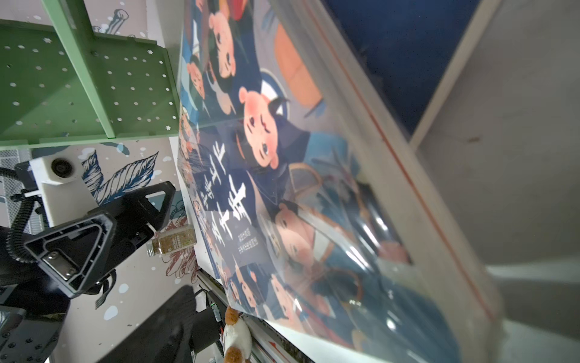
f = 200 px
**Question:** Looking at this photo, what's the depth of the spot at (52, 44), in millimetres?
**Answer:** 351 millimetres.

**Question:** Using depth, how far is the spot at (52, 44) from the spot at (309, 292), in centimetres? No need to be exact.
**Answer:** 56 centimetres.

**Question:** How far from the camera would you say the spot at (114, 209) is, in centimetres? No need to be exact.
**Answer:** 27 centimetres.

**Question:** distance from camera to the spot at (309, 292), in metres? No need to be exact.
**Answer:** 0.08 metres.

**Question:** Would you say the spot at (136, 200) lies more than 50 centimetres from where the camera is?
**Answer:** No.

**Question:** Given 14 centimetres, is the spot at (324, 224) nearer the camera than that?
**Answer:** Yes.

